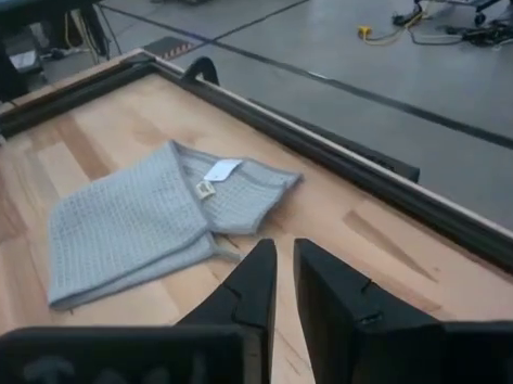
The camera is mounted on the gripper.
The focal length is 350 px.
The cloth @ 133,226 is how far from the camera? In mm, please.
396 millimetres
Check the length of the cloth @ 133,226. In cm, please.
27.1 centimetres
